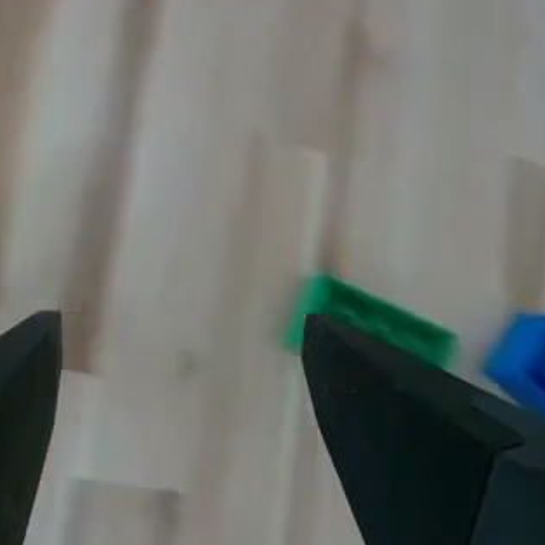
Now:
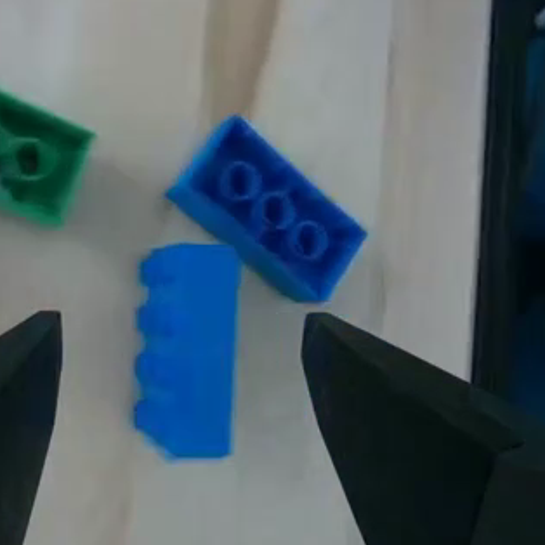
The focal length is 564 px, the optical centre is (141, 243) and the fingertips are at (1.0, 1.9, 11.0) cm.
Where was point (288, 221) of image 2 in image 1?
out of view
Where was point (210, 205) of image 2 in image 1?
[538, 388]
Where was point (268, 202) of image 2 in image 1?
out of view
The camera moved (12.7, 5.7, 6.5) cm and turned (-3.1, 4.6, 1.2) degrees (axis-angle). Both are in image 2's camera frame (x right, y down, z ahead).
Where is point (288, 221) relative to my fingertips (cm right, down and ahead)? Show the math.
Match in image 1: out of view, so can't triangulate
Depth ≈ 19.4 cm
Right of the camera = (x − centre x) × depth ÷ focal length = (288 − 141) × 19.4 ÷ 564 = 5.1 cm
Down from the camera = (y − centre y) × depth ÷ focal length = (221 − 243) × 19.4 ÷ 564 = -0.8 cm
Offset = (right, down, depth) − fingertips = (5.1, -0.8, 19.4) − (1.0, 1.9, 11.0) = (4.1, -2.7, 8.4) cm
Would the fingertips close on that exact spot? no
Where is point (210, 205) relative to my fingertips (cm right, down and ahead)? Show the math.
Match in image 1: (538, 388)
Lens distortion: small
With the camera's turn undone = (538, 388) rotated by (3.1, -4.6, -1.2) degrees = (472, 342)
Parallax in x = 472 − 210 = 262 px
Pixels from centre = 472 − 141 = 331 px
Depth = (focal length × move right − pixels from centre × move ahead) ÷ parallax = (564 × 12.7 − 331 × 6.5) ÷ 262 = (7162.8 − 2151.5) ÷ 262 = 5011.3 ÷ 262 = 19.1 cm
Right of the camera = (x − centre x) × depth ÷ focal length = (210 − 141) × 19.1 ÷ 564 = 2.3 cm
Down from the camera = (y − centre y) × depth ÷ focal length = (205 − 243) × 19.1 ÷ 564 = -1.3 cm
Offset = (right, down, depth) − fingertips = (2.3, -1.3, 19.1) − (1.0, 1.9, 11.0) = (1.3, -3.2, 8.1) cm
Would the fingertips close on that exact spot? no
